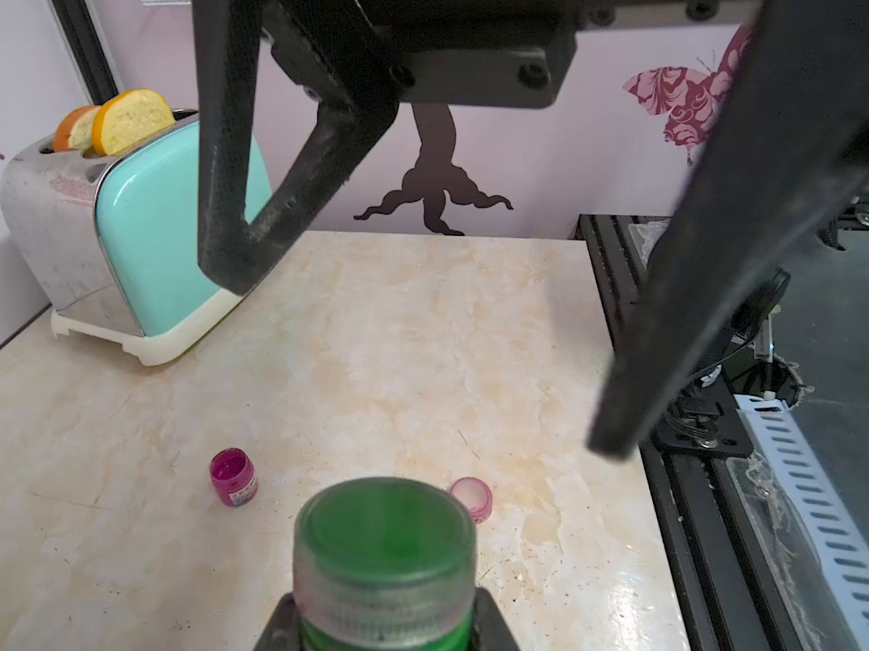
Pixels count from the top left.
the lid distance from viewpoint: 7.8 cm
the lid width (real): 3.1 cm
